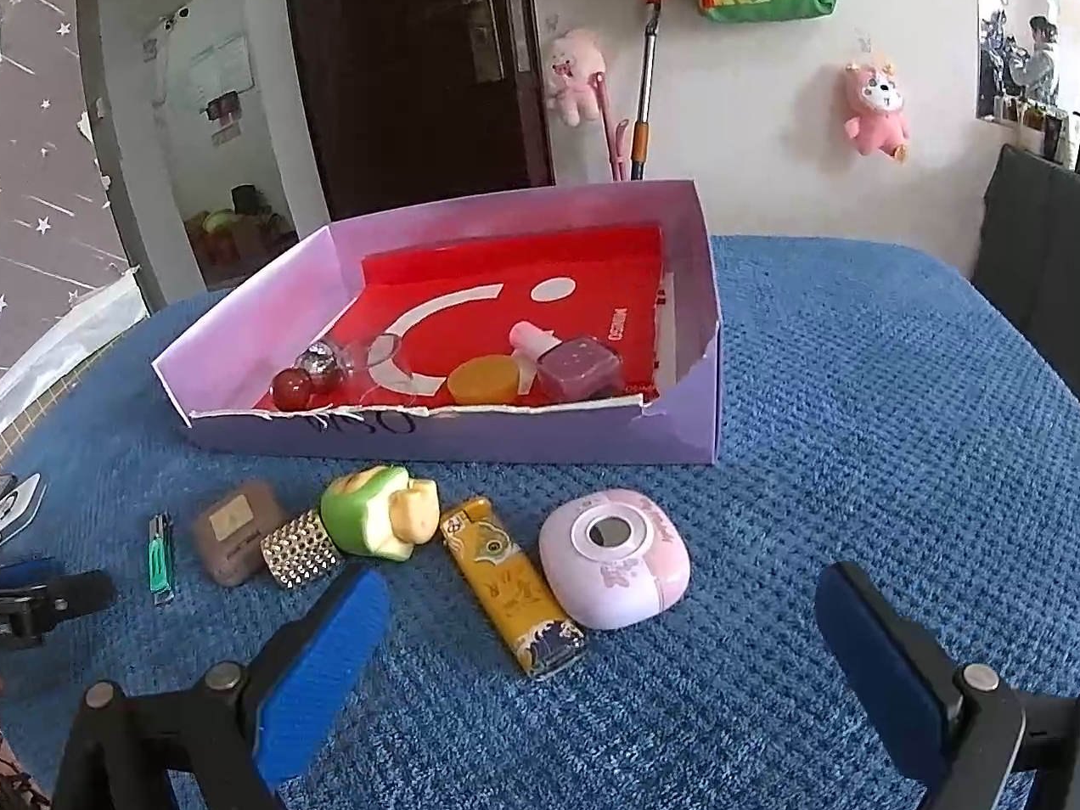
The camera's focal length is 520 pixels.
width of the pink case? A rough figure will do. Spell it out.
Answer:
five centimetres
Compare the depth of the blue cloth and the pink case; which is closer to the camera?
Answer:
the blue cloth
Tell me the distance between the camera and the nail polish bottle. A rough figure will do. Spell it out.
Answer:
twenty-five centimetres
